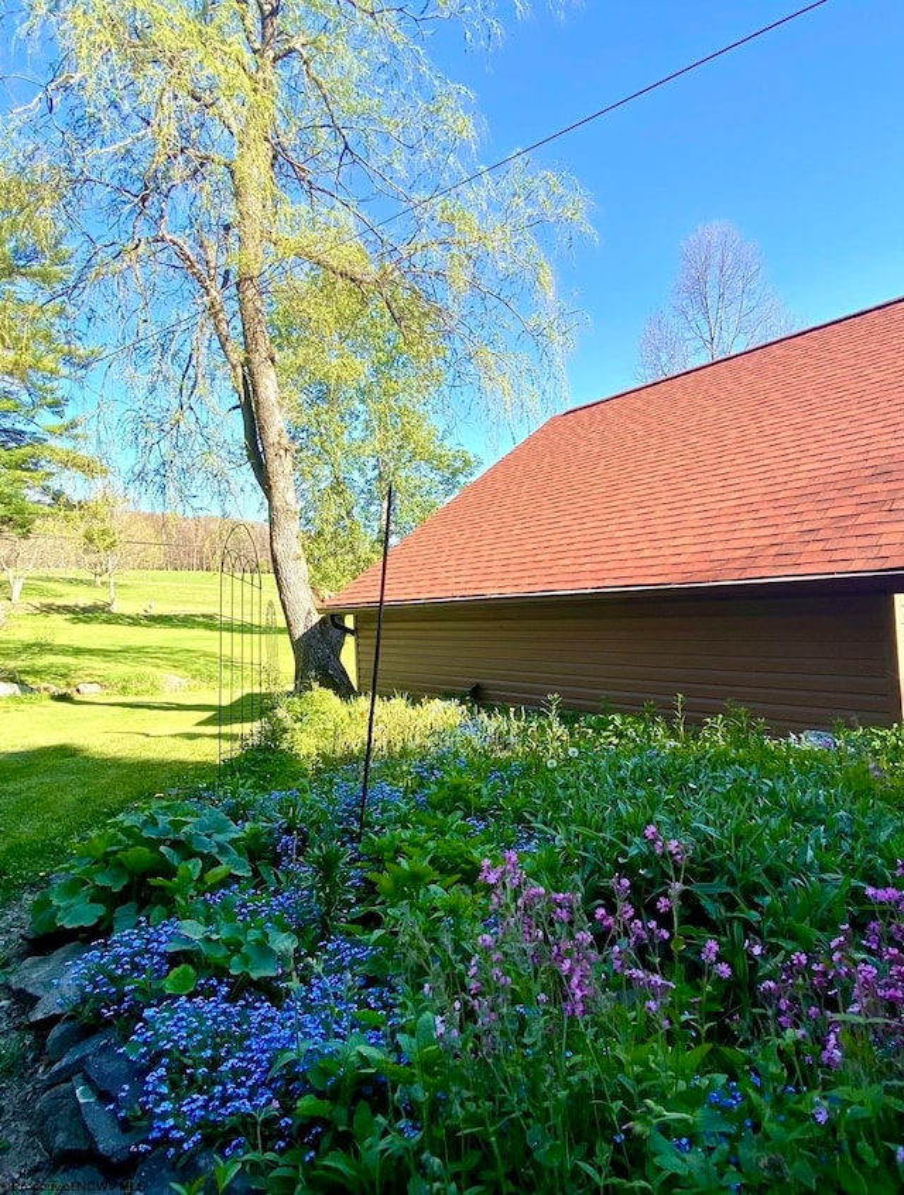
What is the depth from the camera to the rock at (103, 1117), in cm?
174.3
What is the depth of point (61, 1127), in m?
1.87
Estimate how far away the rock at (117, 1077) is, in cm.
190.0
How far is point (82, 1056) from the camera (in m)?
2.07
